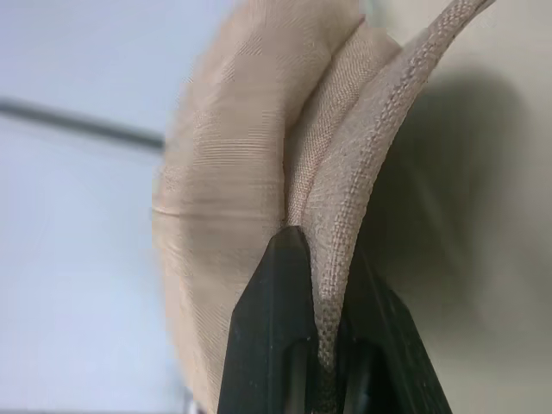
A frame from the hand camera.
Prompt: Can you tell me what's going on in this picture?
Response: Dark gripper jaws are holding a piece of beige, woven-looking fabric close to the camera, above pale surfaces.

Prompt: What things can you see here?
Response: Beige fabric, dark gripper jaws, pale surfaces, a dark line

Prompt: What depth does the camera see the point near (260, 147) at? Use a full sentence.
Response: The estimated depth of the point near (260, 147) from the camera is 108 mm.

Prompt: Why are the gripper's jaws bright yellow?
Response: They aren't yellow; they're dark, nearly black.

